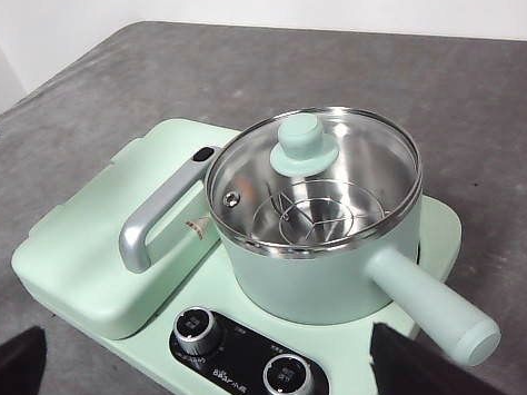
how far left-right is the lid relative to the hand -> 7.7 cm right
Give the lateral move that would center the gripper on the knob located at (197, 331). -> 0.9 cm left
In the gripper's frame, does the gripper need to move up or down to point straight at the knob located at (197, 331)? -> down
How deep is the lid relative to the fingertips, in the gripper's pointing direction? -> 24.7 cm
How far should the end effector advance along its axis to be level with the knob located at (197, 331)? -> 22.1 cm
